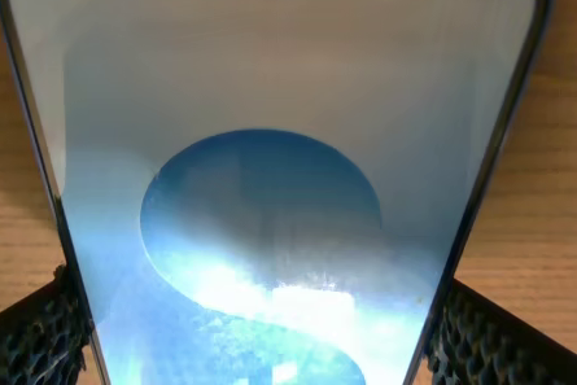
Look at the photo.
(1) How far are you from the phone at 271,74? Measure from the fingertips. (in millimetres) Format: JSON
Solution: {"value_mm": 53}
